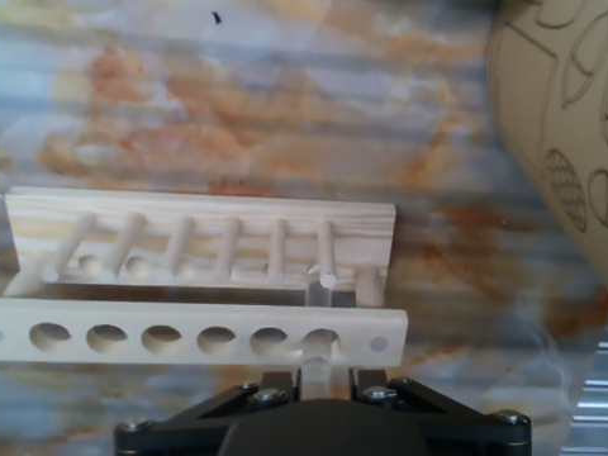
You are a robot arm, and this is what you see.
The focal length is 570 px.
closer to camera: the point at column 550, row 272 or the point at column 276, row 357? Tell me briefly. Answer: That would be the point at column 276, row 357.
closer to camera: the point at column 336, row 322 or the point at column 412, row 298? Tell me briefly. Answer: That would be the point at column 336, row 322.
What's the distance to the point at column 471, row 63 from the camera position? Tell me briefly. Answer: Estimated at 32.9 cm.
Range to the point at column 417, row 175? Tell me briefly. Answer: 36.2 cm, roughly.
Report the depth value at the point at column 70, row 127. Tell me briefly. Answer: The point at column 70, row 127 sits about 34.4 cm away.
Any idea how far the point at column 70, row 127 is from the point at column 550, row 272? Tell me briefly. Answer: I get 32.9 cm.
